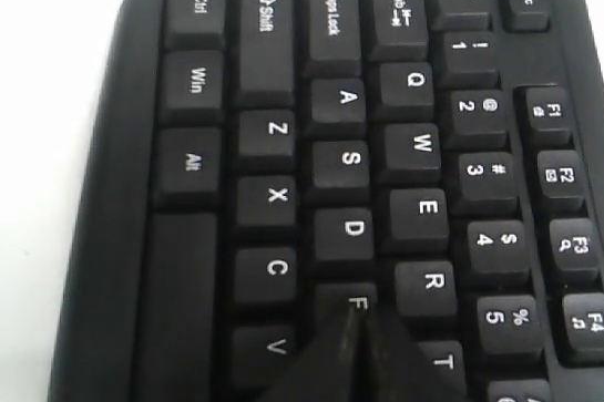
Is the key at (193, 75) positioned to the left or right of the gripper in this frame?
Left.
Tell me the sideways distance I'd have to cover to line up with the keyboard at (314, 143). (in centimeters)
Left by 1.2 centimeters.
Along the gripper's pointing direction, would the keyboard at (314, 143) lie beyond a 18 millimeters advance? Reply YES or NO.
YES.
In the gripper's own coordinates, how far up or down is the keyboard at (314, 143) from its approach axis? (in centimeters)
Up by 4.2 centimeters.
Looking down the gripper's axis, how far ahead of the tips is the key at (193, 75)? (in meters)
Roughly 0.053 meters.
